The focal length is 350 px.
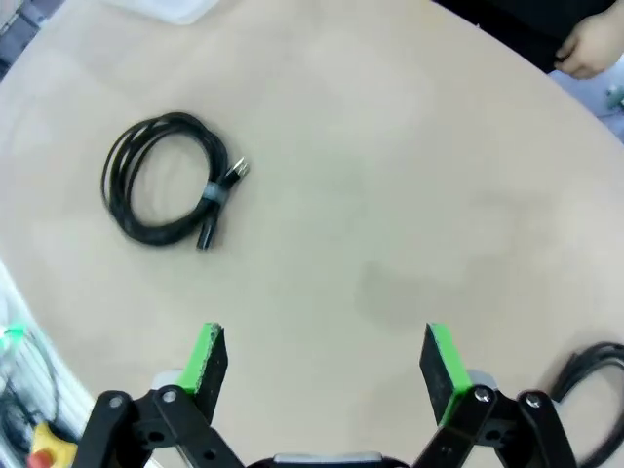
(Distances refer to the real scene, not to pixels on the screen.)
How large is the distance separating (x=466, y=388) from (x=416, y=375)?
8.03 inches

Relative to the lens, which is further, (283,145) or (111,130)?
(111,130)

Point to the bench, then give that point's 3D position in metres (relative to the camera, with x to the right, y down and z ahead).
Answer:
(390, 195), at (0.069, -0.041, 0.306)

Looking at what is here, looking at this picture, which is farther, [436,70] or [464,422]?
[436,70]

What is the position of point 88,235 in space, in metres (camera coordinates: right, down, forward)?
(-0.252, -0.007, 0.337)

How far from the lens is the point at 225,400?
0.971ft

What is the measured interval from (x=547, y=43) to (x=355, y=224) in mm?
460

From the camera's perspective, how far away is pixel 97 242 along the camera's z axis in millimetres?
334

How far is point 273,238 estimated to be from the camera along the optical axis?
312mm

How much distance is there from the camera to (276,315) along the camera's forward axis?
30.2cm

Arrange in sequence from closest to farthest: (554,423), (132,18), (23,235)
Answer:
1. (554,423)
2. (23,235)
3. (132,18)

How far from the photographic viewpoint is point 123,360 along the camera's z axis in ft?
1.026

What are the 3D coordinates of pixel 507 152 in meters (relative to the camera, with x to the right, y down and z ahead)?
(0.189, -0.087, 0.299)

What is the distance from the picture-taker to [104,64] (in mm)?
372

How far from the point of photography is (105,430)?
73mm

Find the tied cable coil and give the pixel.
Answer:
[210, 195]

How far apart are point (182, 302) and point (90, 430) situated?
0.249 meters

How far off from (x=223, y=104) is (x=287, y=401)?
0.296 meters

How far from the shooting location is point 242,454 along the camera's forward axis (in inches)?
11.29
